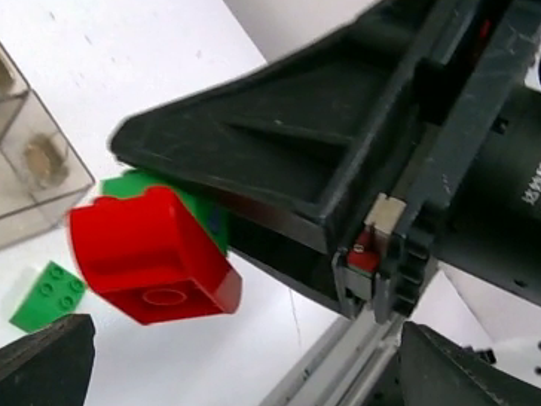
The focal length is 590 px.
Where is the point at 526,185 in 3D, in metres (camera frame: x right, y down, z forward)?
(0.065, -0.004, 0.149)

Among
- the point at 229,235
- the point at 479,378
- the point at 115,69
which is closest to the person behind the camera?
the point at 479,378

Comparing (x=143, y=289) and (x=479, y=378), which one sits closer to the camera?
(x=479, y=378)

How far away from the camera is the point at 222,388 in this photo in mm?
465

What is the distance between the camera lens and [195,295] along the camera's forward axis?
0.182 metres

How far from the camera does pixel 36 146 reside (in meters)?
0.421

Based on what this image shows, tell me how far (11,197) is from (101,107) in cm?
14.6

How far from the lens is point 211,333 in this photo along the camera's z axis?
1.606 feet

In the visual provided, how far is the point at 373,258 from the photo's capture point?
0.504 feet

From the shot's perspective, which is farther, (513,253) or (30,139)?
(30,139)

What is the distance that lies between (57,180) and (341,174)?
0.325 metres

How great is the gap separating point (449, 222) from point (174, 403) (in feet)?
1.086

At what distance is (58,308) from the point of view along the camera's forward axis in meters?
0.388

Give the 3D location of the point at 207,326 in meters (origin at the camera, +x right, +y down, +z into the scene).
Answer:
(-0.054, 0.105, 0.490)

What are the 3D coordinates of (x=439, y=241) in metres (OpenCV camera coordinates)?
(0.044, 0.010, 0.153)

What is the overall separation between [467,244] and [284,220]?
52 mm

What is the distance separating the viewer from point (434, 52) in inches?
6.05

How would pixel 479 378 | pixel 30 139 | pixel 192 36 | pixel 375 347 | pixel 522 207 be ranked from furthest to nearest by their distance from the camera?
pixel 192 36 > pixel 375 347 > pixel 30 139 > pixel 522 207 > pixel 479 378

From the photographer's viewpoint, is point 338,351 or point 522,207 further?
point 338,351

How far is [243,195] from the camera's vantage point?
15.6 centimetres

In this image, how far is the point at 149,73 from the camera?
618mm

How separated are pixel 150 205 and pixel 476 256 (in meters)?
0.090

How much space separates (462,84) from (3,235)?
35.0 centimetres
